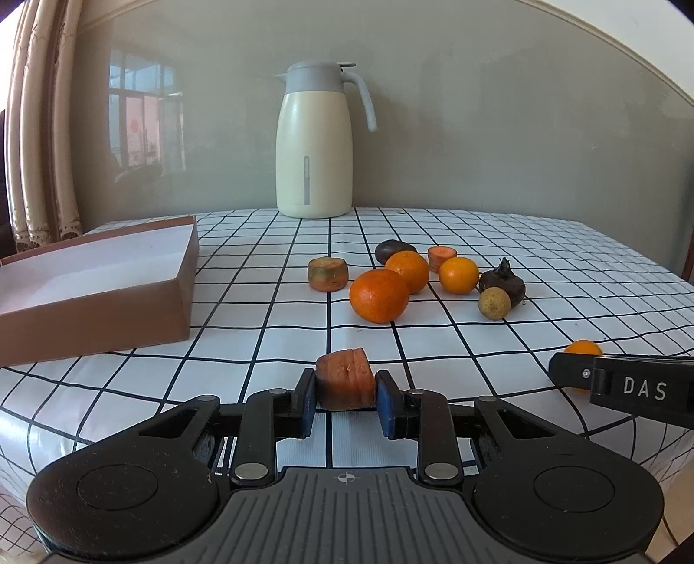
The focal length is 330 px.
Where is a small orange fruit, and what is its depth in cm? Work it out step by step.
Pixel: (459, 275)
Edges: (459, 256), (459, 294)
Size in pixels = 294 - 256 = 38 px
Actual size: about 3.3 cm
Depth = focal length * actual size / size in pixels = 330 * 3.3 / 38 = 28.7 cm
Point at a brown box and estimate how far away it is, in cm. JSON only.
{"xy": [116, 296], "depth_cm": 17.2}
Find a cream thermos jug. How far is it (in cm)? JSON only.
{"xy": [314, 128], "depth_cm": 44.9}
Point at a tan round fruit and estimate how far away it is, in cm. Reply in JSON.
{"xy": [495, 302], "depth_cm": 22.6}
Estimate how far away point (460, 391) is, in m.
0.169
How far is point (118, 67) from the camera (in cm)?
44.1
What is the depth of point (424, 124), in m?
0.556
